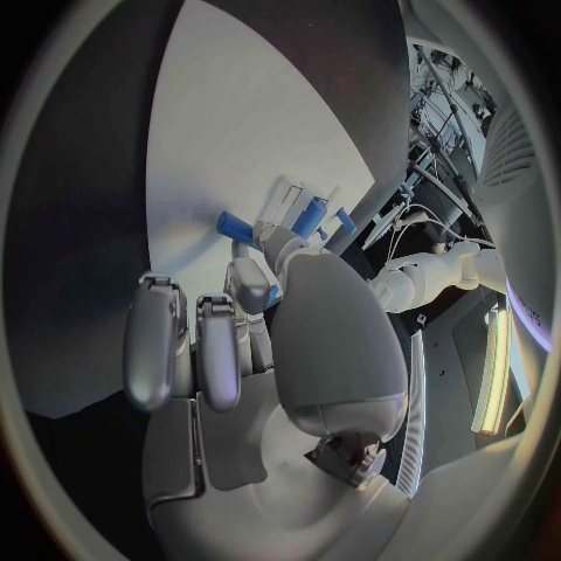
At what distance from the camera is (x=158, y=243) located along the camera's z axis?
0.102 m

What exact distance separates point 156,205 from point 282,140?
0.100 meters

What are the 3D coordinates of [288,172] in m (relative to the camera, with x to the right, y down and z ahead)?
(0.011, -0.082, 0.137)

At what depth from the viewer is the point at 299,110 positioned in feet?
0.305

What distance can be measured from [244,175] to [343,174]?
0.156 meters

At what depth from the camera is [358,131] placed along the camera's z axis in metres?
0.143

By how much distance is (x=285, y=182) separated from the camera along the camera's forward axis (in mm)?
137

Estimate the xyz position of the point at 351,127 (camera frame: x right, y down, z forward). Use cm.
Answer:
(8.4, -13.6, 13.4)

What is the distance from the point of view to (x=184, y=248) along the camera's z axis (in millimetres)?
124

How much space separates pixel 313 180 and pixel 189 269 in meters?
0.159

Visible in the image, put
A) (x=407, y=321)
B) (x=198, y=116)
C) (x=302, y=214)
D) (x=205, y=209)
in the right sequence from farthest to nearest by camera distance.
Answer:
(x=407, y=321) → (x=302, y=214) → (x=205, y=209) → (x=198, y=116)

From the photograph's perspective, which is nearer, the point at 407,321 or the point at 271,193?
the point at 271,193

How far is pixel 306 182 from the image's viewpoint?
6.48 inches

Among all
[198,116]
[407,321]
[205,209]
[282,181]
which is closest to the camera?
[198,116]

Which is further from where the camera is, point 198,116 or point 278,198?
point 278,198

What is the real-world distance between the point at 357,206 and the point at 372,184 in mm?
60

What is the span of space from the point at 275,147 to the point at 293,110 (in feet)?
0.092

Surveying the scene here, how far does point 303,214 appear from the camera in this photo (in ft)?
0.562

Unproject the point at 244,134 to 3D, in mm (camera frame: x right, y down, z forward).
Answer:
(-21, -77, 87)

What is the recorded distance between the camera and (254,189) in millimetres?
129

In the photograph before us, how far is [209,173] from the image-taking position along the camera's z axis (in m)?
0.093

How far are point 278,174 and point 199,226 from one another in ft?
0.260

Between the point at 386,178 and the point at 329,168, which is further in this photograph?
the point at 386,178
